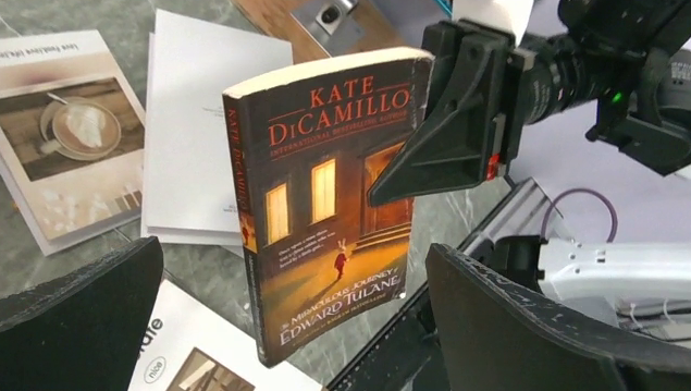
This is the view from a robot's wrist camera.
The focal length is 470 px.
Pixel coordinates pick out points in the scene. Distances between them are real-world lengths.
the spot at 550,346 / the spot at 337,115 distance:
21 centimeters
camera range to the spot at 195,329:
47 centimeters
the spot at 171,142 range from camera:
48 centimeters
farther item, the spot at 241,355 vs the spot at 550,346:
the spot at 241,355
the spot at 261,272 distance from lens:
28 centimeters
